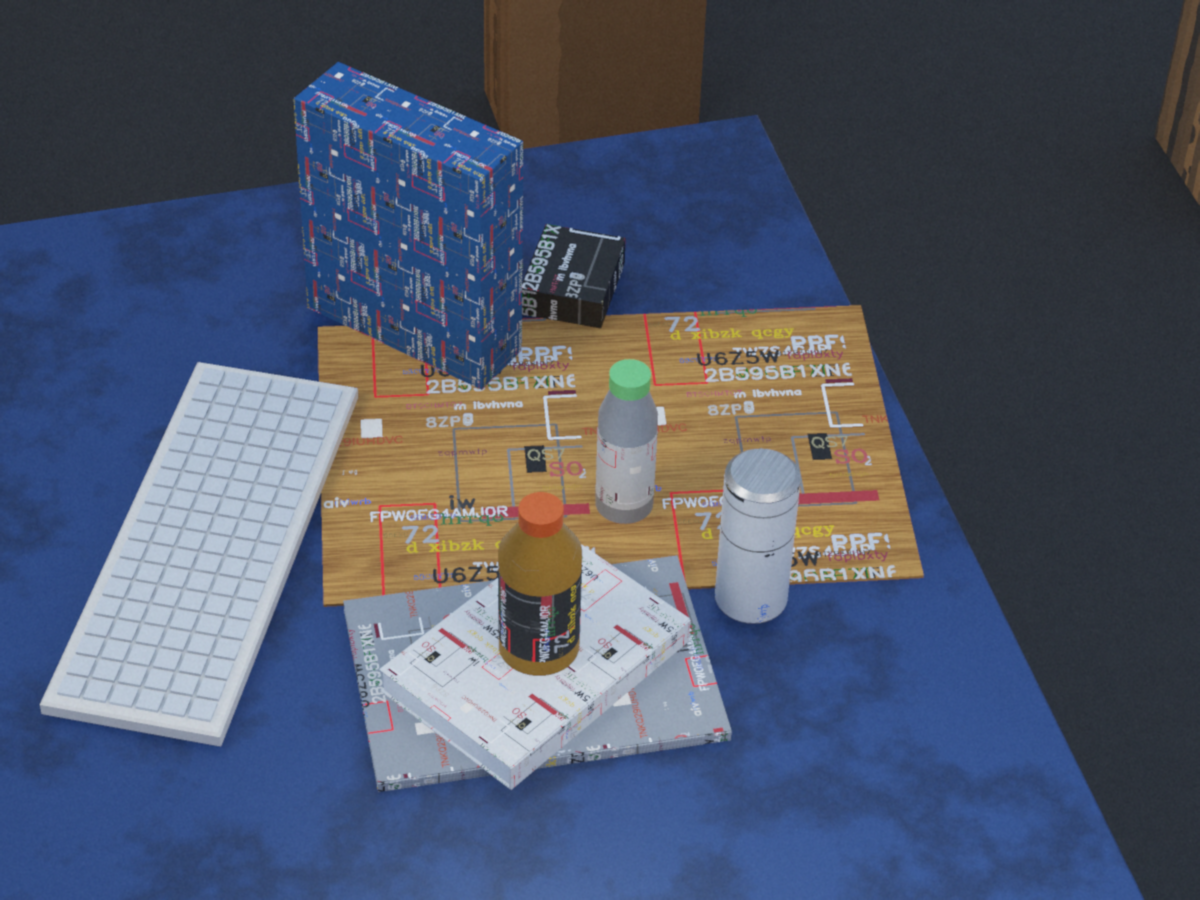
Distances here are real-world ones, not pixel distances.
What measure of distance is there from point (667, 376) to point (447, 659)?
1.204 feet

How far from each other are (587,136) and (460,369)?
172.2cm

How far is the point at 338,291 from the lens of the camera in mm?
2164

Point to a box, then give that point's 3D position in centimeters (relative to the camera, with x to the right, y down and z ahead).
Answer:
(411, 223), at (-14.3, -17.2, 206.1)

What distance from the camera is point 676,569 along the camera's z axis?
199.3cm

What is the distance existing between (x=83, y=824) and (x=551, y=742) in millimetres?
321

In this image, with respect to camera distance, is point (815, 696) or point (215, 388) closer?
point (815, 696)

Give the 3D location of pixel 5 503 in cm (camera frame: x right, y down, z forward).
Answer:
(-44.7, 4.0, 204.1)

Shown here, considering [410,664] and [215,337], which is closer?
[410,664]

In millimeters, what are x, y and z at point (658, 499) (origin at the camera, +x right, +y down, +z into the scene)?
(44, 38, 2057)

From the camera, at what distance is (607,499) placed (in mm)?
2026

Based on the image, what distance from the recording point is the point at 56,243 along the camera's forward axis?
2254 millimetres

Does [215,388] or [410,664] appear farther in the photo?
[215,388]

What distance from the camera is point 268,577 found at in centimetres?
197.1

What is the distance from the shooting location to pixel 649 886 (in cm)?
180.6

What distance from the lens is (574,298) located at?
2.17 meters

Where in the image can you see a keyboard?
[202,556]

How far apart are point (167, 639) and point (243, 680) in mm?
64

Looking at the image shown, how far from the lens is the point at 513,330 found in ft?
7.03
